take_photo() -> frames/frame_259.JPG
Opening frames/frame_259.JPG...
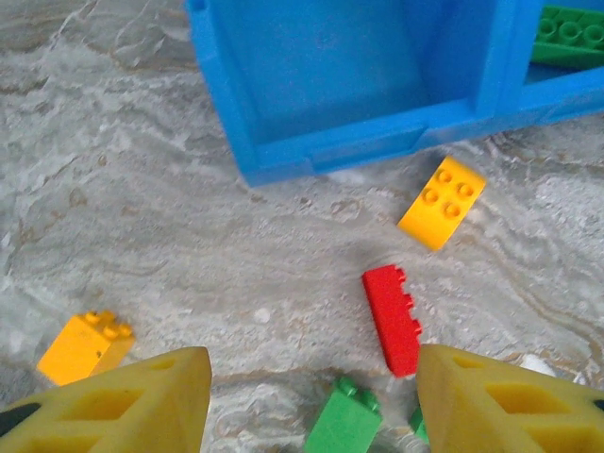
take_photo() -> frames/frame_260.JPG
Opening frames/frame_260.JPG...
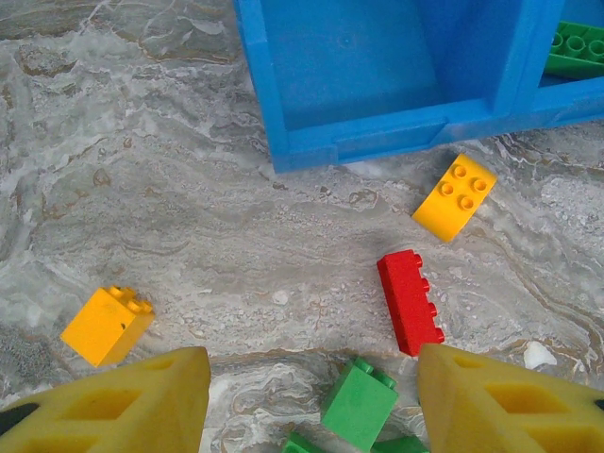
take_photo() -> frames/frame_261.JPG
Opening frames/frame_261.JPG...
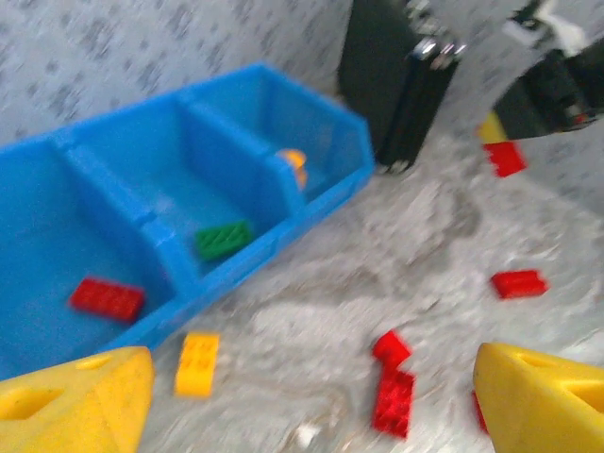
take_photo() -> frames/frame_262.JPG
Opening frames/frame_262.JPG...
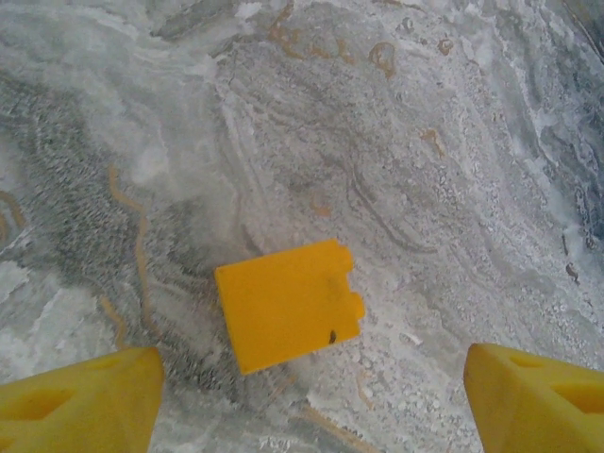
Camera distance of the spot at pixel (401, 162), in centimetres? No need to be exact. 16 cm.
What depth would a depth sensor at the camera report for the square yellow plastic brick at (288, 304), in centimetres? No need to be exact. 11 cm.
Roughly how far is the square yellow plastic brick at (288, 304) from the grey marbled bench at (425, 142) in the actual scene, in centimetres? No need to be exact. 10 cm.
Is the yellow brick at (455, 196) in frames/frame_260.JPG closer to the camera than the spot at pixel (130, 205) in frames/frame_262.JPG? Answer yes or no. No.
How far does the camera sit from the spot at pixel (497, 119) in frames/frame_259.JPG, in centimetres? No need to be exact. 22 cm.
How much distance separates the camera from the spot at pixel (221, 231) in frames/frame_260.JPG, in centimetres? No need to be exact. 27 cm.
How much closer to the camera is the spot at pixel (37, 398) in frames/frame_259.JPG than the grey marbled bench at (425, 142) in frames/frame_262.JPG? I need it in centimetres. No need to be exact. 10 cm.
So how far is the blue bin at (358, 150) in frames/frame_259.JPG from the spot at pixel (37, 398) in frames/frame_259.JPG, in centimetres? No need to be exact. 19 cm.
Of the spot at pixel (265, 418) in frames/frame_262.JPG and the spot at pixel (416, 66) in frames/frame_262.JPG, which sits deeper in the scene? The spot at pixel (416, 66) in frames/frame_262.JPG.
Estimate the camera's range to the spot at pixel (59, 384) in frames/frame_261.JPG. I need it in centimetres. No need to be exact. 7 cm.
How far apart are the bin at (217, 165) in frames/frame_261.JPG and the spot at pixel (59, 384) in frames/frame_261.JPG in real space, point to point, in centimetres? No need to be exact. 43 cm.
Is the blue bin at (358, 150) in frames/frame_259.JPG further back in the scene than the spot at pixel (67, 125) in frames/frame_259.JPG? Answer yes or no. No.
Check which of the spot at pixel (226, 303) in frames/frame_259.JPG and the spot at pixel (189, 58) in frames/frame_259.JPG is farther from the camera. The spot at pixel (189, 58) in frames/frame_259.JPG.
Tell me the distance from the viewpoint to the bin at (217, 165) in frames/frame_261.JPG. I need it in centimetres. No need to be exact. 48 cm.
